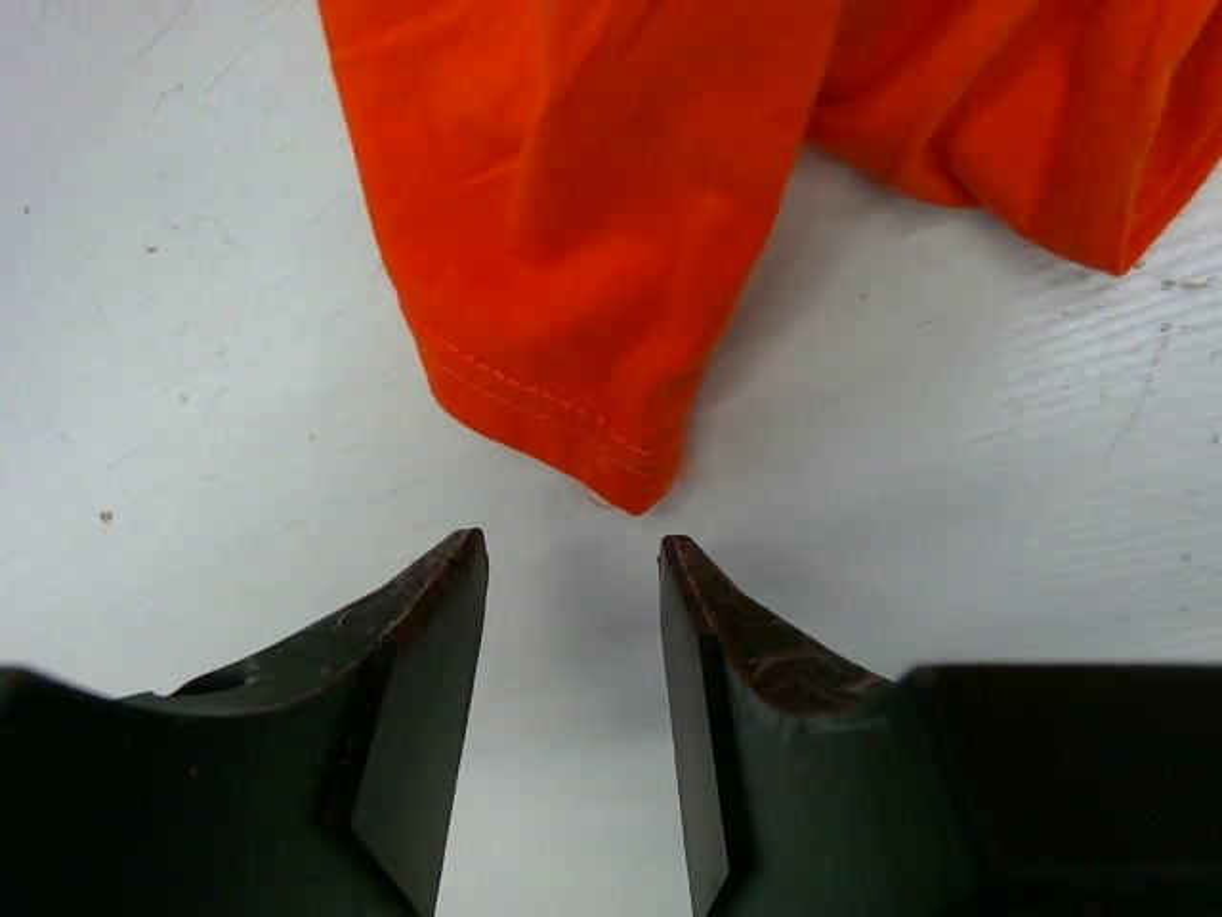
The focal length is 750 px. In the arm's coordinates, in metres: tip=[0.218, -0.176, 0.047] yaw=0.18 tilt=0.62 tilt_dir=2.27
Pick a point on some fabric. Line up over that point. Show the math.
Fabric: pixel (575, 163)
Where the gripper would land: (601, 513)
Offset right in the picture ≈ 0.003 m
Offset up in the picture ≈ 0.072 m
Picture right, in the arm's axes = (cos(yaw), sin(yaw)) = (cos(0.18), sin(0.18)) = (0.984, 0.179)
Picture up, in the arm's axes = (-sin(yaw), cos(yaw)) = (-0.179, 0.984)
Move = offset right · picture right + offset up · picture up = 0.003 · (0.984, 0.179) + 0.072 · (-0.179, 0.984) = (-0.010, 0.071) m
Target = tip + move = (0.218, -0.176) + (-0.010, 0.071) = (0.208, -0.105) m
Length of the move = √((-0.010)² + 0.071²) = 0.072 m
Already lined up (within 0.02 m)? 0.072 ≥ 0.02, so no
